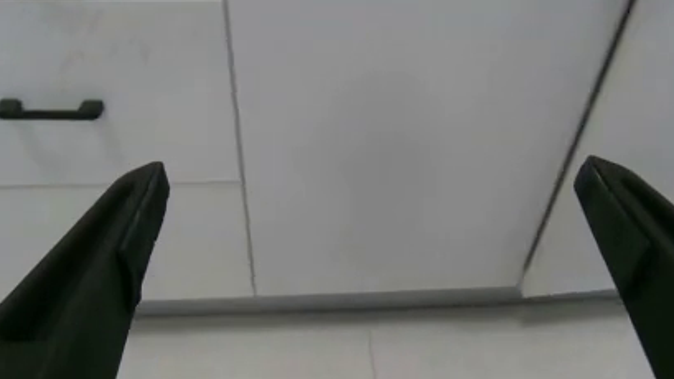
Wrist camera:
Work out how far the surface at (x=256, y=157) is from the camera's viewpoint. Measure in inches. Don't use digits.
twenty-five inches
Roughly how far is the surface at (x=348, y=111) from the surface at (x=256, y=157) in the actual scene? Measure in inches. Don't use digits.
five inches
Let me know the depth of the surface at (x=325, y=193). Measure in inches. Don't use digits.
twenty-six inches
